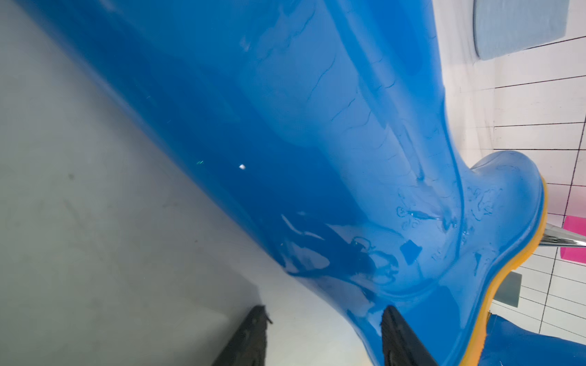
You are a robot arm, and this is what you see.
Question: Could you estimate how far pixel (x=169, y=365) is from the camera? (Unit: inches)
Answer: roughly 3.0 in

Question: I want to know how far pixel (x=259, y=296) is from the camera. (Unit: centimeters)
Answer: roughly 9.8 cm

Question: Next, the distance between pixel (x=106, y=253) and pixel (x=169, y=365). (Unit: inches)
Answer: roughly 1.6 in

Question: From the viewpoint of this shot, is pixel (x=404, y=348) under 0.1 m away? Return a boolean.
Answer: true

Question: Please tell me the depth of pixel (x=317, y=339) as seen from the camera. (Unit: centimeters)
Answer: roughly 13.0 cm

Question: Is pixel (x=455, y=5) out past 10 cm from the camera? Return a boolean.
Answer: true

